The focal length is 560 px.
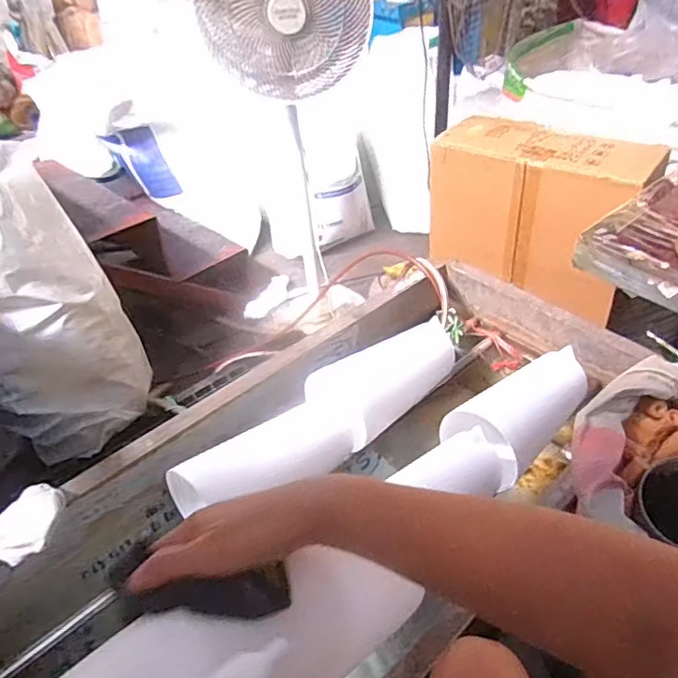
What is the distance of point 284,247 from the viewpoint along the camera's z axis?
1.970 meters

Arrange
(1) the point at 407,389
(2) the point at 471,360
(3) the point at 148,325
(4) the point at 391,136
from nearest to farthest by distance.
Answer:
(1) the point at 407,389 → (2) the point at 471,360 → (3) the point at 148,325 → (4) the point at 391,136

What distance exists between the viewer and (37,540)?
64.4 centimetres

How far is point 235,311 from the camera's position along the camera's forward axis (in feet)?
5.643

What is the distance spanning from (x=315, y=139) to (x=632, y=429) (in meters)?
1.701

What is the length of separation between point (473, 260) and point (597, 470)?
80.9 cm

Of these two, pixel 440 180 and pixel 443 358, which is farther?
pixel 440 180

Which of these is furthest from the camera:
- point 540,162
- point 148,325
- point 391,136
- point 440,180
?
point 391,136

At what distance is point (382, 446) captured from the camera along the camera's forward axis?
1.068 metres

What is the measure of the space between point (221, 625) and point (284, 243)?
172.8 centimetres

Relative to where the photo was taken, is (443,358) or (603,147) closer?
(443,358)

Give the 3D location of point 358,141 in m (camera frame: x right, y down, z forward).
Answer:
(0.083, -0.714, 2.136)

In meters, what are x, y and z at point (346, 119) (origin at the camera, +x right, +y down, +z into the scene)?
(0.042, -0.790, 2.142)

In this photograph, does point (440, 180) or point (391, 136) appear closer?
point (440, 180)

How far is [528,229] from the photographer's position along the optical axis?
1206 millimetres

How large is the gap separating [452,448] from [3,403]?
2.764 feet

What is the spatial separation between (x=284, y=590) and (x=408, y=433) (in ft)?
2.480

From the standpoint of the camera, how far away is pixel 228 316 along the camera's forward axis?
171.9 centimetres

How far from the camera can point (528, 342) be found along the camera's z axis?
1005mm

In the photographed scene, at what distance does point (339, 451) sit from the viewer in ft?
2.557

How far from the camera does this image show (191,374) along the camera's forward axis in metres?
1.704

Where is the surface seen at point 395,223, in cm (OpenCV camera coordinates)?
(23.1, -44.3, 221.8)

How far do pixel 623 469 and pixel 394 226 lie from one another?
1.719 m
